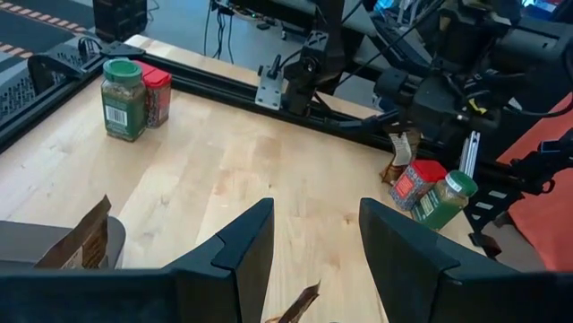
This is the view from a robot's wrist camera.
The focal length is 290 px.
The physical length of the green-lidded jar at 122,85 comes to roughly 11 cm.
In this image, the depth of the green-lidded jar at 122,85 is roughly 37 cm.
